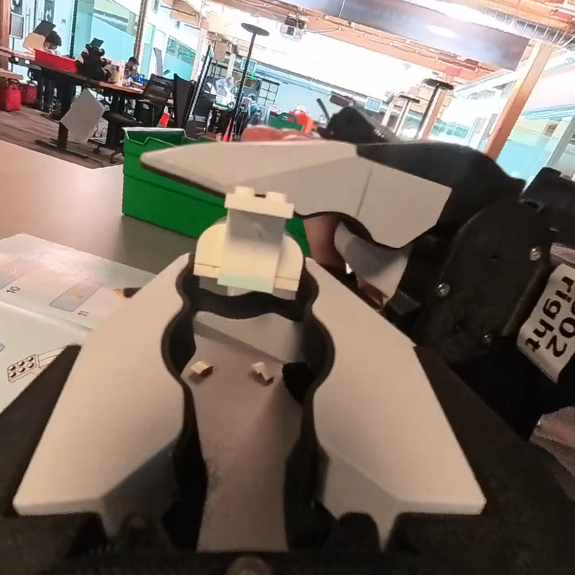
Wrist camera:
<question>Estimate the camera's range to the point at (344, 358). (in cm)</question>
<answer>9.2</answer>
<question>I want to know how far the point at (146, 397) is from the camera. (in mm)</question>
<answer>78</answer>
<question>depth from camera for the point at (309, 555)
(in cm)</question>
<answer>5.2</answer>
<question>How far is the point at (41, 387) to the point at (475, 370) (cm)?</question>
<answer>34.6</answer>
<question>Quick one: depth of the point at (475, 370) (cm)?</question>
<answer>35.4</answer>
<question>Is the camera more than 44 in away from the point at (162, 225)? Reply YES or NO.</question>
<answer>NO.</answer>
